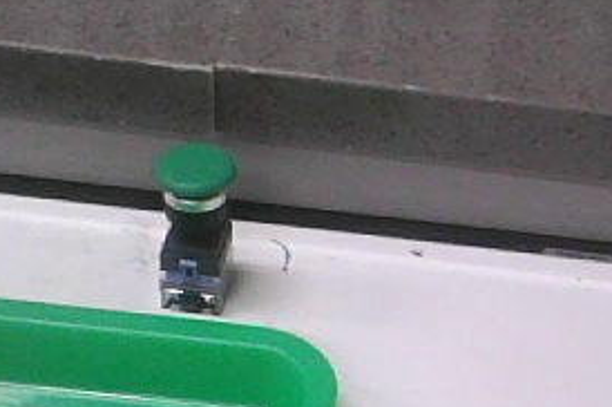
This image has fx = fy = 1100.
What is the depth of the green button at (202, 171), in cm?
49.5
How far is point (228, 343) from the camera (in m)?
0.473
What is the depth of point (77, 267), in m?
0.556
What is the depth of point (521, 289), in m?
0.566
